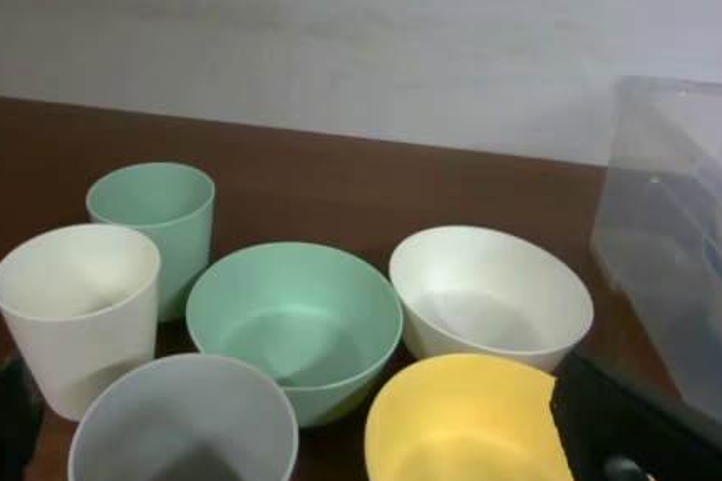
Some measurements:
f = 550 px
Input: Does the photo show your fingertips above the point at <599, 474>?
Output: yes
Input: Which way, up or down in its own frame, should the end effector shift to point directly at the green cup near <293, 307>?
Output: down
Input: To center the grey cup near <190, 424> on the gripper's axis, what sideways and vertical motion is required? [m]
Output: left by 0.047 m, down by 0.118 m
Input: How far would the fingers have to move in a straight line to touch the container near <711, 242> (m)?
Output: about 0.288 m
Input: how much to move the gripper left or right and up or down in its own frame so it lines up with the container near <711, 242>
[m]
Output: right by 0.217 m, down by 0.077 m
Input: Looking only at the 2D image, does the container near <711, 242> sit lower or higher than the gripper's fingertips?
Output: higher
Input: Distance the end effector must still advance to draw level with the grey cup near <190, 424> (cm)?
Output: about 9.1 cm
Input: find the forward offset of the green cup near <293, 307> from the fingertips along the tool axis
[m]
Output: about 0.224 m
